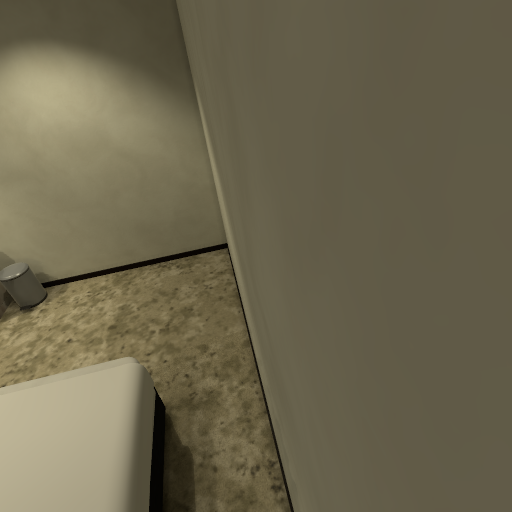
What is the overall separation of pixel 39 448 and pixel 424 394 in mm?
1694

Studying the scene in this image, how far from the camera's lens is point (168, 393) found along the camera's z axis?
2060mm

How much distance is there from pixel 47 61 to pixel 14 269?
5.671ft

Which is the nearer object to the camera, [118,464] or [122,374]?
[118,464]

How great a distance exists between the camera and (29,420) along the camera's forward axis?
1405 millimetres

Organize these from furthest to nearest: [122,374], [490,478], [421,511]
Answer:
[122,374]
[421,511]
[490,478]

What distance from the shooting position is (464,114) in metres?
0.06

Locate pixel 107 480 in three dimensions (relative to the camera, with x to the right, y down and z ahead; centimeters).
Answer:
(-54.5, 82.4, 116.6)

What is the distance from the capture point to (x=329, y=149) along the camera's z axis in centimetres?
12.9

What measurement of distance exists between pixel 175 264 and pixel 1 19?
216.9 centimetres

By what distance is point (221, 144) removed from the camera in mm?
790

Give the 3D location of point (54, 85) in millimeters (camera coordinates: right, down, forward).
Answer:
(-1463, -1238, 2306)

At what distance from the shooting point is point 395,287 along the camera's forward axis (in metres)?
0.10

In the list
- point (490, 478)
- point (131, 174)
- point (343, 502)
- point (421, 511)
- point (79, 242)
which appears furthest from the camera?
point (79, 242)

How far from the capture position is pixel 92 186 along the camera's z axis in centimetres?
275.0

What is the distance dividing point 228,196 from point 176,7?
1996 mm

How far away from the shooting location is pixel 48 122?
242.5 cm

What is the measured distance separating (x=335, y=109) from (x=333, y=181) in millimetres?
28

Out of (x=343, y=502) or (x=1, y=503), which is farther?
(x=1, y=503)

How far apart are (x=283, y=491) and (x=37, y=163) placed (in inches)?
112.95

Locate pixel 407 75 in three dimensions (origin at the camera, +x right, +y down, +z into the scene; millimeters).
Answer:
(35, -42, 74)

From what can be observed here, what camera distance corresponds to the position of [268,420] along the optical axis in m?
1.84

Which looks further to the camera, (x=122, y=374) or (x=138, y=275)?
(x=138, y=275)
